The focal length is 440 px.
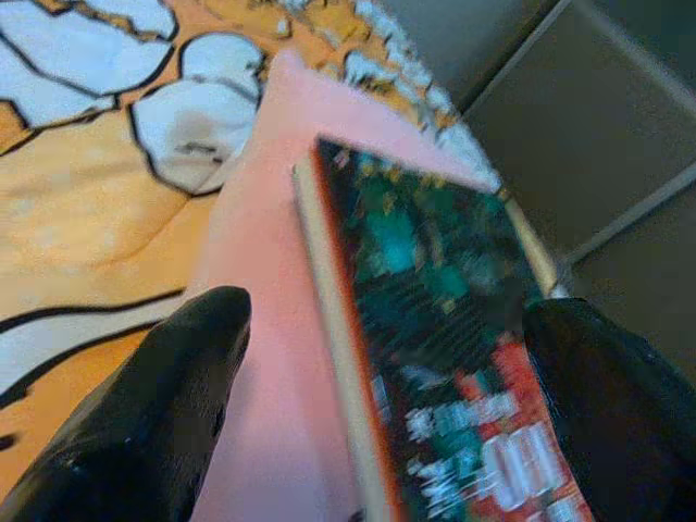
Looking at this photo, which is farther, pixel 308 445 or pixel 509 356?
pixel 509 356

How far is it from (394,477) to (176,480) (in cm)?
8.2

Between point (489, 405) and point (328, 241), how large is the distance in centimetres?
8.9

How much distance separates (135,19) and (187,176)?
0.20 m

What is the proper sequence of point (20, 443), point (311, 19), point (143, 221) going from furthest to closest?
1. point (311, 19)
2. point (143, 221)
3. point (20, 443)

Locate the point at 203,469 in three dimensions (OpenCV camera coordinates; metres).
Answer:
(-0.026, 0.037, 0.079)

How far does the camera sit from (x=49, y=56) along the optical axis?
31.8 centimetres

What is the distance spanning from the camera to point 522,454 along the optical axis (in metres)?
0.17

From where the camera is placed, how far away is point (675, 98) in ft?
3.13

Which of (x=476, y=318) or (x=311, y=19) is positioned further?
(x=311, y=19)

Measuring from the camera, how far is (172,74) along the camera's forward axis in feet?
1.21

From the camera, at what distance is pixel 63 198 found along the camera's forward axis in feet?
0.84

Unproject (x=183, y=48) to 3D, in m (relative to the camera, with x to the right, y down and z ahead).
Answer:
(-0.153, -0.194, 0.402)

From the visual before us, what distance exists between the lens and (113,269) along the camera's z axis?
0.25 meters

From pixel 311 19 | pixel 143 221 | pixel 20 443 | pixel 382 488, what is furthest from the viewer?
pixel 311 19

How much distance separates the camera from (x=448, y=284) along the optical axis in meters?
0.19

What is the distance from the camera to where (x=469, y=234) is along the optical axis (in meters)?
0.22

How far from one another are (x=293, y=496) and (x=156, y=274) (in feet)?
0.56

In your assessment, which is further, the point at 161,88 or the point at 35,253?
the point at 161,88

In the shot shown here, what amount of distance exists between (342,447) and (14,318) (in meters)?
0.17

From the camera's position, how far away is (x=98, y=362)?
21.6cm

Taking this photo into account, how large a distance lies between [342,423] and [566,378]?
3.23 inches

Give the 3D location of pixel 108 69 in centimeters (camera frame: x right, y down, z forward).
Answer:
(-18.7, -14.8, 33.8)
